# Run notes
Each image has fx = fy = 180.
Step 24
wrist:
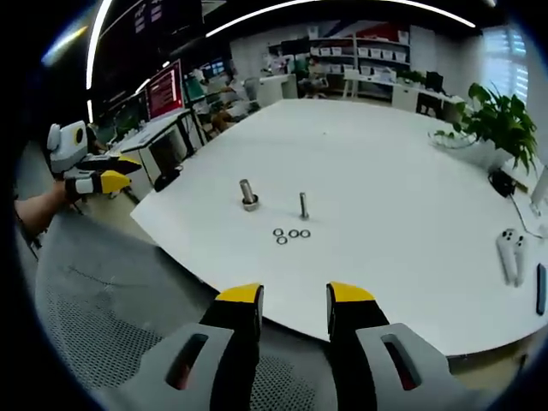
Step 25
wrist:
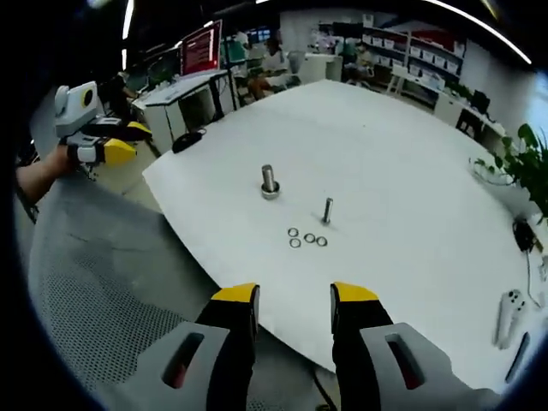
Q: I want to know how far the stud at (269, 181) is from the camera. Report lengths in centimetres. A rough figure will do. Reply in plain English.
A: The estimated depth of the stud at (269, 181) from the camera is 32 cm.
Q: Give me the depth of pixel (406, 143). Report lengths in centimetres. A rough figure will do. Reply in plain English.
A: From the viewpoint of this photo, pixel (406, 143) is 47 cm away.
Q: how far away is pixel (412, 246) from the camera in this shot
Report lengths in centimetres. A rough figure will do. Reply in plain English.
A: Seen from the camera, pixel (412, 246) lies at a depth of 26 cm.
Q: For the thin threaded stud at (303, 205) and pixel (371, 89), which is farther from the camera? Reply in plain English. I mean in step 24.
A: For the thin threaded stud at (303, 205) versus pixel (371, 89), the deeper object is pixel (371, 89).
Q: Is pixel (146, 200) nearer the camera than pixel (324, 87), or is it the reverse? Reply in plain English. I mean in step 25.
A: Of pixel (146, 200) and pixel (324, 87), the lower depth value goes to pixel (324, 87).
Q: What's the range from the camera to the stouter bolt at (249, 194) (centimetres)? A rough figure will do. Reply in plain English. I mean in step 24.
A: The distance between the lens and the stouter bolt at (249, 194) is 36 cm.
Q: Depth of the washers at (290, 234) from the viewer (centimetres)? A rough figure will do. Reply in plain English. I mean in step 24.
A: The washers at (290, 234) has a depth from the camera of 32 cm.
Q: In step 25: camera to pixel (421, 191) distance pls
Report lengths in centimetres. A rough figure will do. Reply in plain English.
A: Along the camera's viewing axis, pixel (421, 191) is 34 cm out.
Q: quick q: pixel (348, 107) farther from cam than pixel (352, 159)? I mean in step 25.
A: yes
